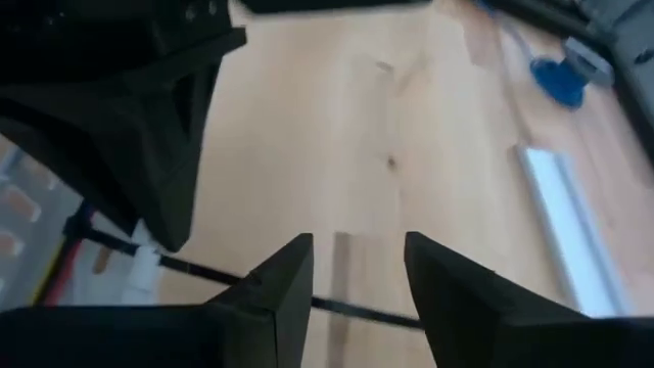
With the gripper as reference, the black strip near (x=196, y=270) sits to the left.
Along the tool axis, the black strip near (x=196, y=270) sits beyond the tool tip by 37 mm.
